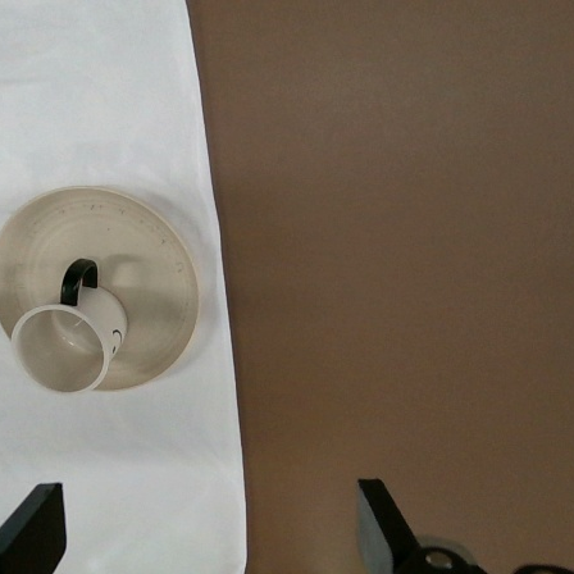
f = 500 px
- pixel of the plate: [150, 256]
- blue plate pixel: blue plate not visible
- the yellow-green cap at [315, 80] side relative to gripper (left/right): can't see any yellow-green cap
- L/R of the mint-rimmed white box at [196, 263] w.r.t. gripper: can't see any mint-rimmed white box
